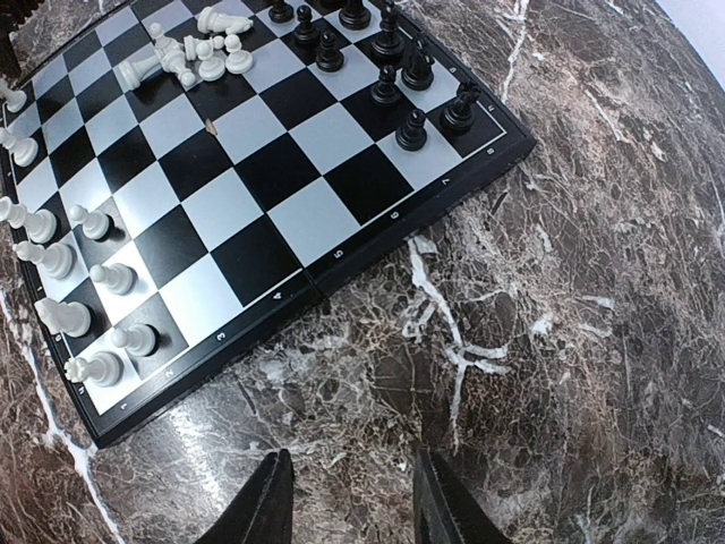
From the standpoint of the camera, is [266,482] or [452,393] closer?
[266,482]

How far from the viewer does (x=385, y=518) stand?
16.5 cm

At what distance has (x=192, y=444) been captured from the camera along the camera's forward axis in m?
0.171

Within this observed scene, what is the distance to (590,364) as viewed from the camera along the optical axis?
18.0 cm

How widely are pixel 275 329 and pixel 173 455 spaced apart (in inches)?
3.49

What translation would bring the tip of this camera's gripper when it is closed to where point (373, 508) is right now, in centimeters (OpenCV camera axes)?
(1.0, 6.3, 7.2)

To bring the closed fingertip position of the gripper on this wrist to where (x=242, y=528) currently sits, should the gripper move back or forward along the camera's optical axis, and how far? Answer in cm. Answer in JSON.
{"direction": "back", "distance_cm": 3.4}

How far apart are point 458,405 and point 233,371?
11.0cm

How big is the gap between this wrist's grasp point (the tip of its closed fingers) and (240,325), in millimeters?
94

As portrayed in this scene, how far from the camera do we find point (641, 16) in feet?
0.783

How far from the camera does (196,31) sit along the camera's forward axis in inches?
8.01

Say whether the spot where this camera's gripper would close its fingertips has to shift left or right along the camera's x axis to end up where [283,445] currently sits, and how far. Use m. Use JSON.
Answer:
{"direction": "left", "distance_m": 0.033}

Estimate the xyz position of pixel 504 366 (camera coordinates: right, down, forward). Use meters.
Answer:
(0.076, 0.047, 0.180)

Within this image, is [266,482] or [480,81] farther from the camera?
[480,81]

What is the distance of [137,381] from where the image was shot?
6.35 inches

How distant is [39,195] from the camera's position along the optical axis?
18.1 cm

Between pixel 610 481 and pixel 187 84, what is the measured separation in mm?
331

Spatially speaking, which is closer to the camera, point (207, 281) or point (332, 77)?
point (207, 281)

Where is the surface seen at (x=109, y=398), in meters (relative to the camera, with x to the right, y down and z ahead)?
(-0.119, 0.062, 0.159)

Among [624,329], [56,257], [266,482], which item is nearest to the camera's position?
[266,482]

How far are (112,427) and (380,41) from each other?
9.68 inches

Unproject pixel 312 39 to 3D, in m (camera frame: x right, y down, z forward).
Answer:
(-0.023, -0.134, 0.195)

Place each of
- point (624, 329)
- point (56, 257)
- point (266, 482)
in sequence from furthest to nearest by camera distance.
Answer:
1. point (624, 329)
2. point (56, 257)
3. point (266, 482)

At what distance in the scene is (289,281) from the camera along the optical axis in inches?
6.75

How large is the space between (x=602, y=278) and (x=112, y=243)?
0.266m

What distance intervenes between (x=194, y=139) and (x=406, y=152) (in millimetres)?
110

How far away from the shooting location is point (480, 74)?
0.215 metres
